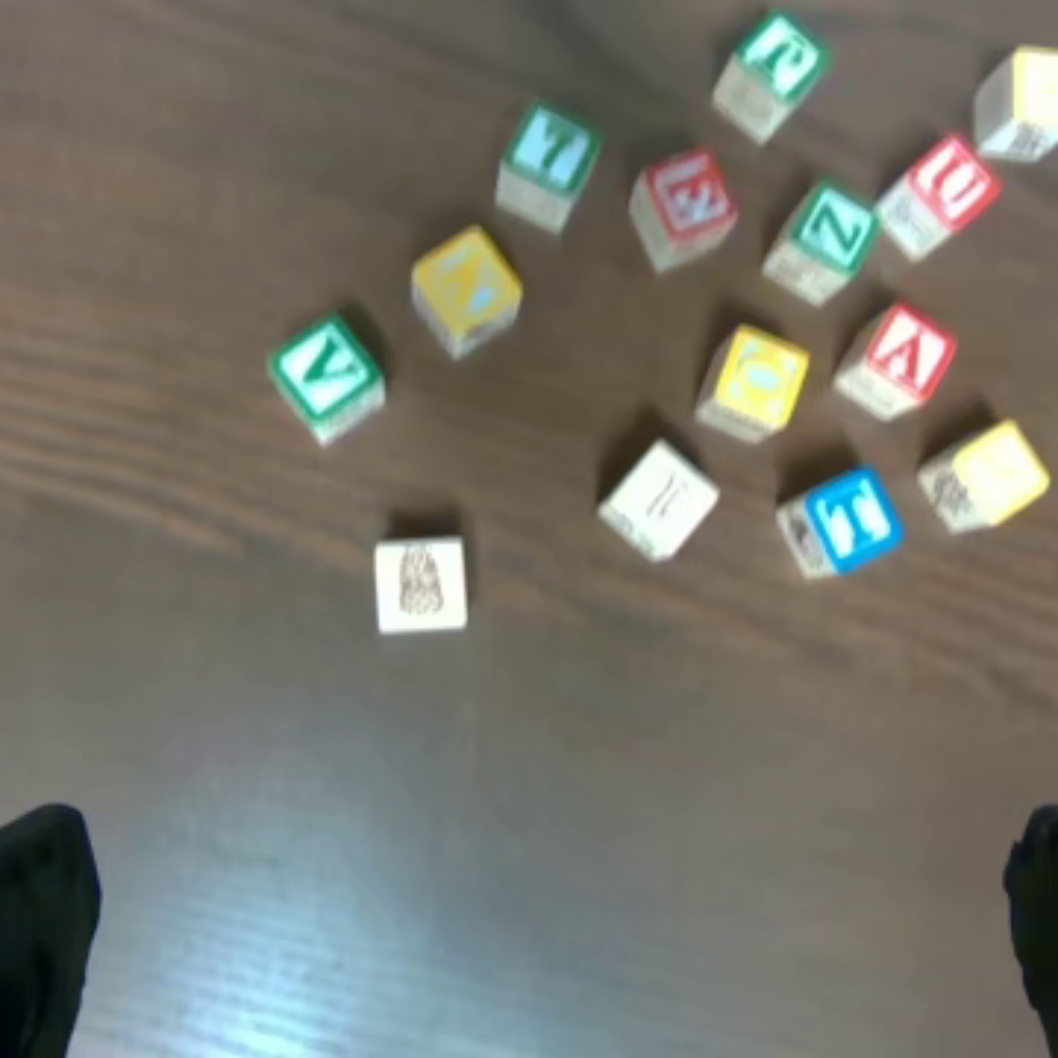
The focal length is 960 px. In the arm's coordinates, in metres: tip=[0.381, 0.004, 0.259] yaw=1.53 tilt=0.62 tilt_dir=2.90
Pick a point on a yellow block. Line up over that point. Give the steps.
Yellow block: at (997, 465)
Spot straight below the gripper: (439, 727)
Error right in the image ≈ 0.208 m
Error up in the image ≈ 0.100 m
Image right, in the arm's axes = (cos(yaw), sin(yaw)) = (cos(1.53), sin(1.53)) = (0.041, 0.999)
Image up, in the arm's axes = (-sin(yaw), cos(yaw)) = (-0.999, 0.041)
Move = error right × image right + error up × image up = 0.208 × (0.041, 0.999) + 0.100 × (-0.999, 0.041) = (-0.091, 0.212) m
Target = tip + move = (0.381, 0.004) + (-0.091, 0.212) = (0.290, 0.216) m
Length of the move = √((-0.091)² + 0.212²) = 0.231 m
Already lined up (within 0.02 m)? 0.231 ≥ 0.02, so no
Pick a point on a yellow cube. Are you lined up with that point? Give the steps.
Yellow cube: at (468, 292)
Spot straight below the gripper: (439, 727)
Error right in the image ≈ 0.006 m
Error up in the image ≈ 0.155 m
Image right, in the arm's axes = (cos(yaw), sin(yaw)) = (cos(1.53), sin(1.53)) = (0.041, 0.999)
Image up, in the arm's axes = (-sin(yaw), cos(yaw)) = (-0.999, 0.041)
Move = error right × image right + error up × image up = 0.006 × (0.041, 0.999) + 0.155 × (-0.999, 0.041) = (-0.155, 0.012) m
Target = tip + move = (0.381, 0.004) + (-0.155, 0.012) = (0.226, 0.016) m
Length of the move = √((-0.155)² + 0.012²) = 0.155 m
Lined up (within 0.02 m)? 0.155 ≥ 0.02, so no
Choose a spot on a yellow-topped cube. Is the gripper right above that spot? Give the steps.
Yellow-topped cube: at (1030, 101)
Spot straight below the gripper: (439, 727)
Error right in the image ≈ 0.230 m
Error up in the image ≈ 0.251 m
Image right, in the arm's axes = (cos(yaw), sin(yaw)) = (cos(1.53), sin(1.53)) = (0.041, 0.999)
Image up, in the arm's axes = (-sin(yaw), cos(yaw)) = (-0.999, 0.041)
Move = error right × image right + error up × image up = 0.230 × (0.041, 0.999) + 0.251 × (-0.999, 0.041) = (-0.241, 0.240) m
Target = tip + move = (0.381, 0.004) + (-0.241, 0.240) = (0.140, 0.244) m
Length of the move = √((-0.241)² + 0.240²) = 0.340 m
Lined up (within 0.02 m)? 0.340 ≥ 0.02, so no
